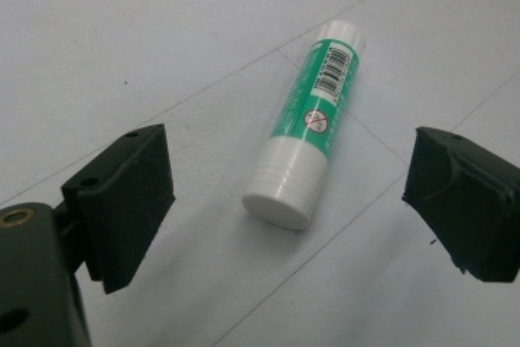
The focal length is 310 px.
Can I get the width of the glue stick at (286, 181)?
approximately 2.2cm
